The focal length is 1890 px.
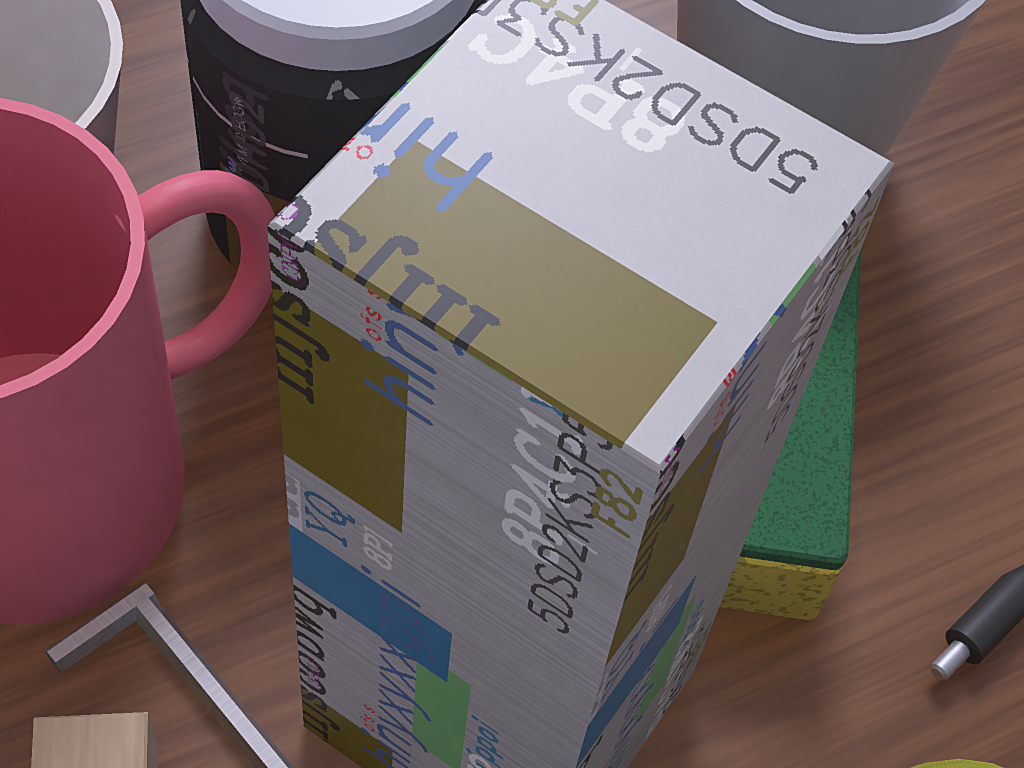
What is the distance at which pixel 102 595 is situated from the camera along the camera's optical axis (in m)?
0.483

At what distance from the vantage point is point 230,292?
19.25 inches

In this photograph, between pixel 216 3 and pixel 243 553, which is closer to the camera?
pixel 216 3

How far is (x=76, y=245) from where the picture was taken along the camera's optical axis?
467 millimetres

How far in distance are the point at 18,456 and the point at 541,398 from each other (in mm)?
175

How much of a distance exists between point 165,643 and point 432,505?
0.171 meters

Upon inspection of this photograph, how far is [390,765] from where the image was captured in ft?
1.482

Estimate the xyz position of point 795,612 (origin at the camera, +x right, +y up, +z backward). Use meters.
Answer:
(0.074, -0.059, -0.492)

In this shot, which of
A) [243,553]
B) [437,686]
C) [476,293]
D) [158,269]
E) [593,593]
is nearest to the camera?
[476,293]

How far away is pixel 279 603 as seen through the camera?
48.9 cm

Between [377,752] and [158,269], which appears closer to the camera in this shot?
[377,752]

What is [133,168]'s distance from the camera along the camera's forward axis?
557mm

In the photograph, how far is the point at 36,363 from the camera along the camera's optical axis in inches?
20.32

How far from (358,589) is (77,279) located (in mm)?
147

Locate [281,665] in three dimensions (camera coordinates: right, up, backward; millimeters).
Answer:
(-59, -72, -481)

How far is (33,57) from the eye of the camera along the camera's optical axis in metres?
0.524

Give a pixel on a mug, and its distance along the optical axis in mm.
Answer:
(114, 384), 416 mm

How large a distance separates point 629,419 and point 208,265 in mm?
289
